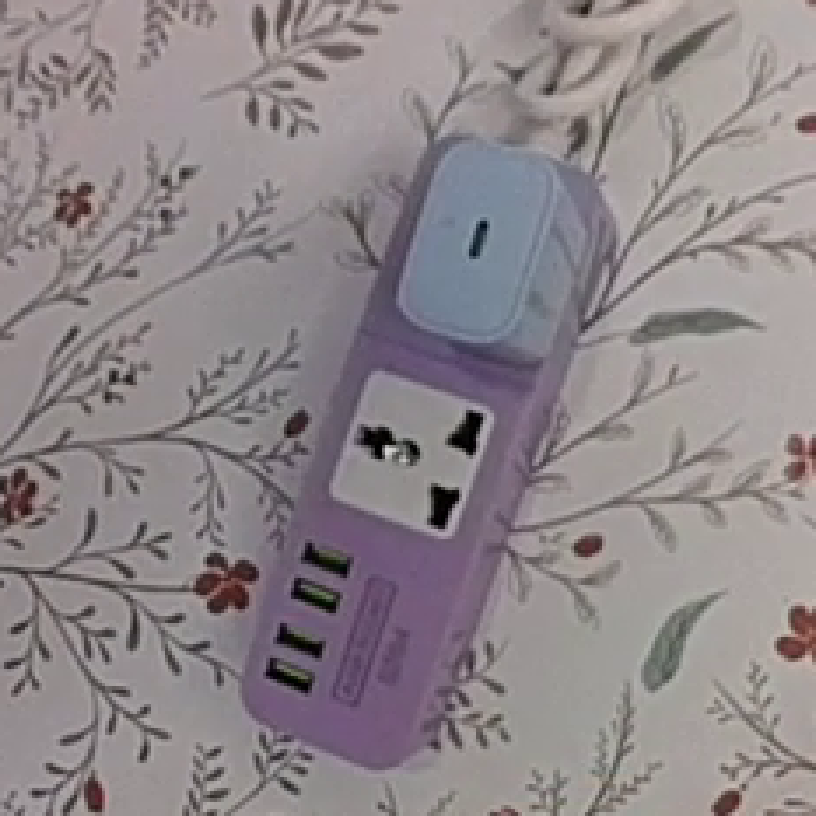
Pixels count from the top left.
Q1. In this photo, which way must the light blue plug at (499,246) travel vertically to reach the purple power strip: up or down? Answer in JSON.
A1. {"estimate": "down"}

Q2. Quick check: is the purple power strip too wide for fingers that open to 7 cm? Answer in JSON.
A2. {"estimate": false}

